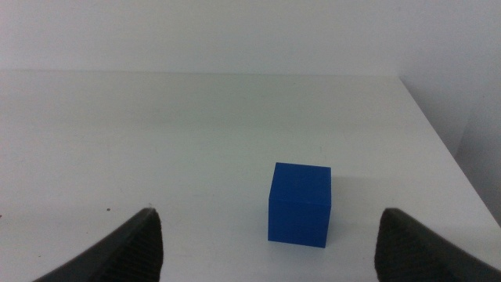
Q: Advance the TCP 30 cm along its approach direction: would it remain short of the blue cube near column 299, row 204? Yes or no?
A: no
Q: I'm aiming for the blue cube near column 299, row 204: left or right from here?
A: right
